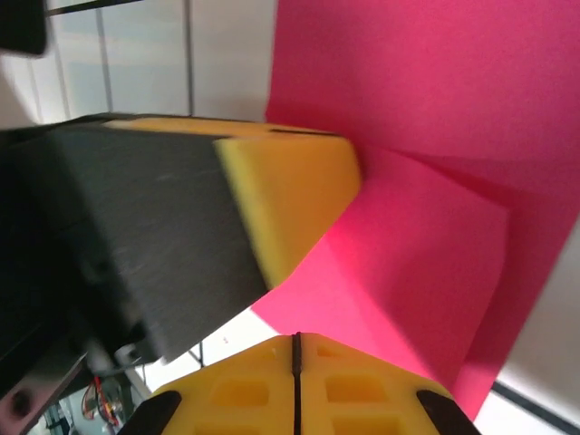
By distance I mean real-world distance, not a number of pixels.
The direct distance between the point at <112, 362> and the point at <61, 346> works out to 13 millimetres.
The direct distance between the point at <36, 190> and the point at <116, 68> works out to 162 millimetres.
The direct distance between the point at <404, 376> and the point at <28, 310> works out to 82 millimetres.
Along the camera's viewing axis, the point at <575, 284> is 75 millimetres out.
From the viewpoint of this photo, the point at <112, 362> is 94 millimetres away.
